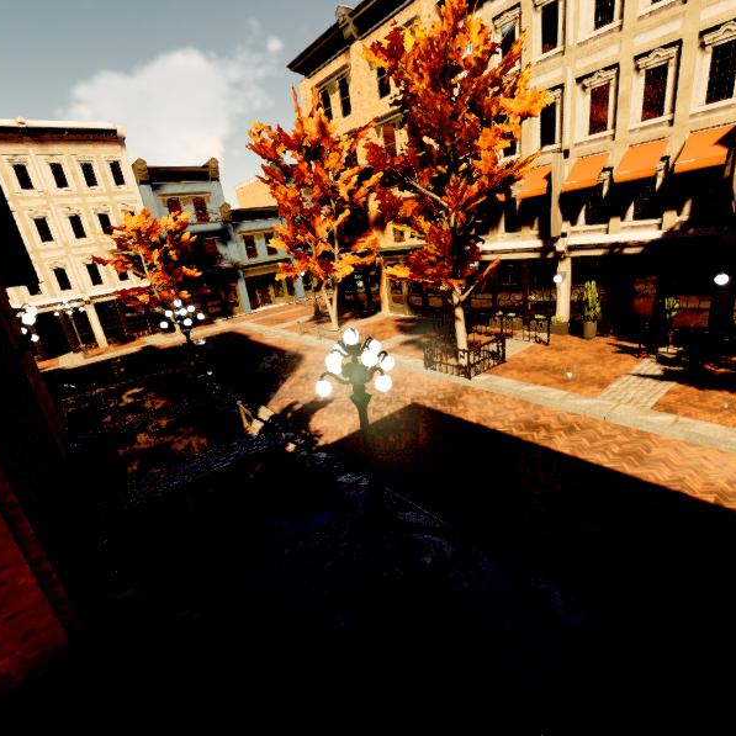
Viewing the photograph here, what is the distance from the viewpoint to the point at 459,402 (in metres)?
11.9

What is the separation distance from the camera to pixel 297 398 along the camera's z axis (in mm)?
13889

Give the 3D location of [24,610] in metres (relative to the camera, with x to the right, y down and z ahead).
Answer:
(-4.66, 3.29, 5.25)

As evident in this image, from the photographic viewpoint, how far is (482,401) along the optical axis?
38.6ft

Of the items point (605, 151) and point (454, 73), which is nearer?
point (454, 73)

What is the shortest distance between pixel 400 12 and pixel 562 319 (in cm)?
1554

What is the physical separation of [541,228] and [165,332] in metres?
26.2

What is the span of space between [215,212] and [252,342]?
13.2m

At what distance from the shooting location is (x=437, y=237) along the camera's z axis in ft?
39.2

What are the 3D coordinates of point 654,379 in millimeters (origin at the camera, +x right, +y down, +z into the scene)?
(8156, 321, 11336)

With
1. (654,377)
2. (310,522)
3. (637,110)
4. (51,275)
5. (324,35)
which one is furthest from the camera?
(51,275)

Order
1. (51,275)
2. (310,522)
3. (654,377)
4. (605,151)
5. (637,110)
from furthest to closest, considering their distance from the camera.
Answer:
(51,275) → (605,151) → (637,110) → (654,377) → (310,522)

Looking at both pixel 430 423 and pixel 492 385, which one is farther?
pixel 492 385

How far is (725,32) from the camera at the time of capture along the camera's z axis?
10.9 meters

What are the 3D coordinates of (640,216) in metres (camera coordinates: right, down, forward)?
(9.33, -5.19, 13.69)

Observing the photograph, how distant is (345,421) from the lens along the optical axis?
38.5 feet

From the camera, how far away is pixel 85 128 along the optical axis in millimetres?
24261

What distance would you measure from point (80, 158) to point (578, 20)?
27629mm

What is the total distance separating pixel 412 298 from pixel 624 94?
12.5 metres

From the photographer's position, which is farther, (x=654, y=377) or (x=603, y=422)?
(x=654, y=377)

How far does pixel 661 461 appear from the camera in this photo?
8.07m

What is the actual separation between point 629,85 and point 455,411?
11793 mm

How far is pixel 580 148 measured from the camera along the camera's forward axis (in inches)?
570
